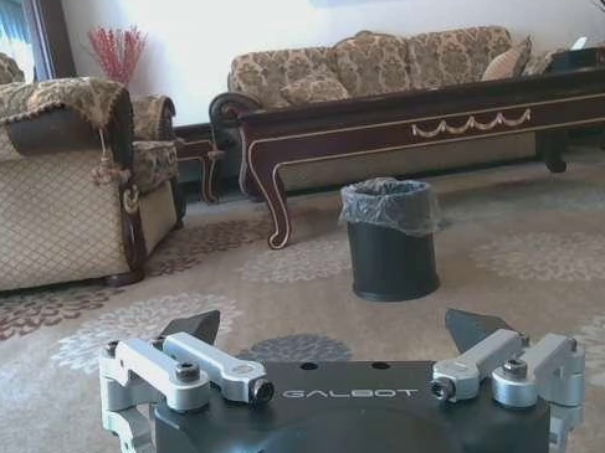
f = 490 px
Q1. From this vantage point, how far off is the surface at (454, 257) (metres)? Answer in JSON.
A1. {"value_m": 1.451}

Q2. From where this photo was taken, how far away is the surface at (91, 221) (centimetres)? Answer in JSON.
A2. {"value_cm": 153.9}

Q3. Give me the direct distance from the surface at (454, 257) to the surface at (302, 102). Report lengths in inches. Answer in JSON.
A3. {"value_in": 74.4}

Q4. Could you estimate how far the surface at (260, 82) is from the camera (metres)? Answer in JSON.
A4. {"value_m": 3.354}

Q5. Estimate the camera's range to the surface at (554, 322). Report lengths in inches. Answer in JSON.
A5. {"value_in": 38.4}

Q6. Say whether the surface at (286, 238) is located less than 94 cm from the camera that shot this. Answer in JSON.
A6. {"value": false}

